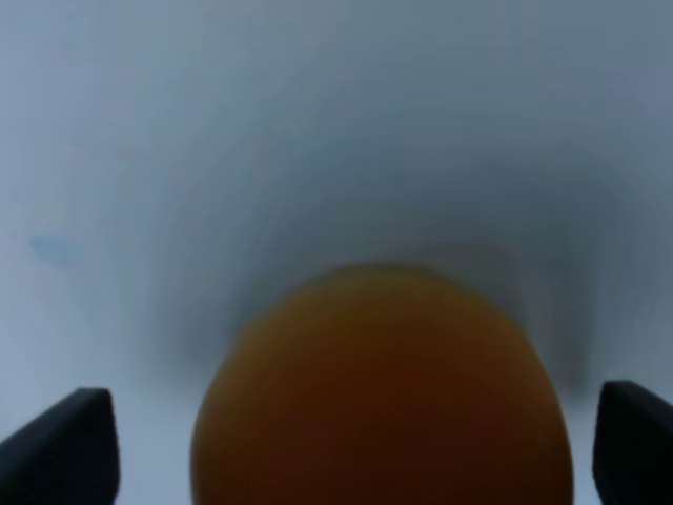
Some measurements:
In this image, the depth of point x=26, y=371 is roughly 14.8 centimetres.
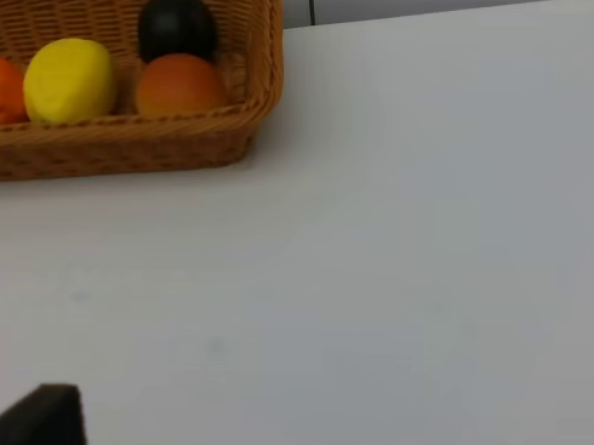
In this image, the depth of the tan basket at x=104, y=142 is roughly 49.3 centimetres.
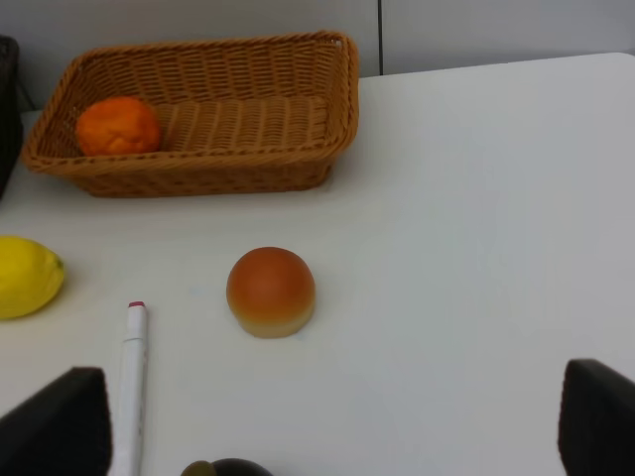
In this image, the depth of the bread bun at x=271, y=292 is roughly 40.8 centimetres.
